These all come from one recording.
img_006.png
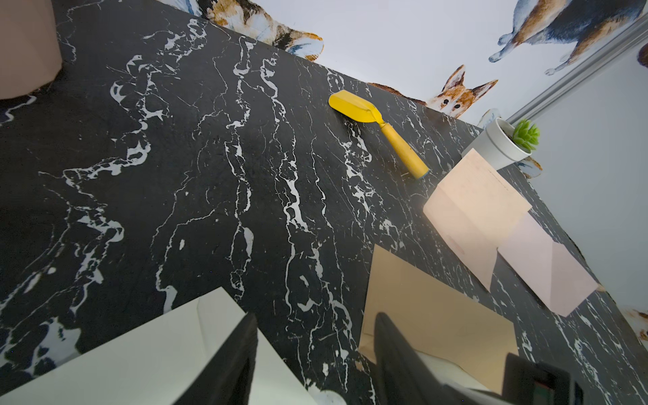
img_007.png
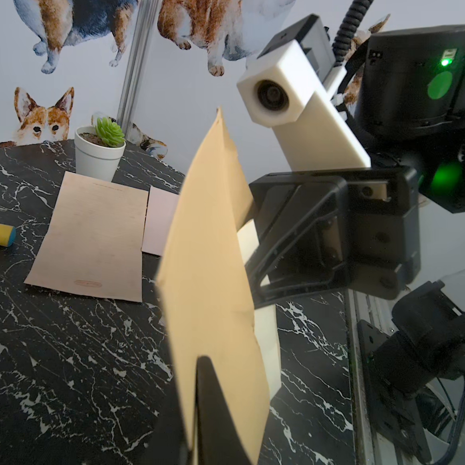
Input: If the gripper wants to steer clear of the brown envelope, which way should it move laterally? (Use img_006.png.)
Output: left
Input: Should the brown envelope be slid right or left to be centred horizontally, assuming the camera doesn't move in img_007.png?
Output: right
